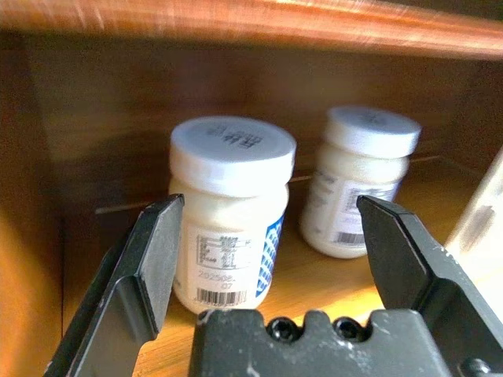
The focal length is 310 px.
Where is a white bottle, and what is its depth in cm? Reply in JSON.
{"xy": [362, 160], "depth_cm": 20.4}
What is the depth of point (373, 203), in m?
0.104
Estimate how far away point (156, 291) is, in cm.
7.8
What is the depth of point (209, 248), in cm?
16.2
